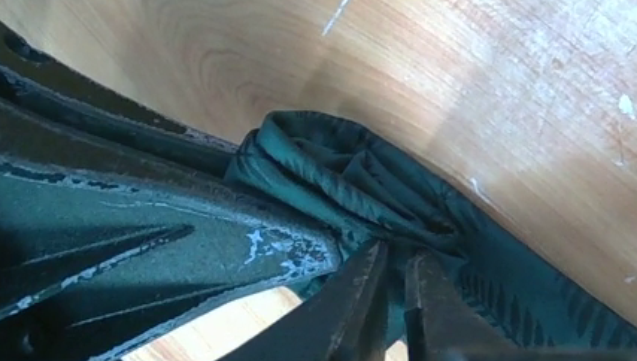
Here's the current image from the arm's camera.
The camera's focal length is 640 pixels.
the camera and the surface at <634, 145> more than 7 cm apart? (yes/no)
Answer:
Yes
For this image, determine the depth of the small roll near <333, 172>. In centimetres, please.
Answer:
15.2 cm
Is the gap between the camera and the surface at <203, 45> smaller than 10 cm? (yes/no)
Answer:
No
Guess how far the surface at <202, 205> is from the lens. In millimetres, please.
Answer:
146 mm
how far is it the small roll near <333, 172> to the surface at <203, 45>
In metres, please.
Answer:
0.068 m
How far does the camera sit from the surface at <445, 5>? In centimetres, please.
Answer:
13.6 cm
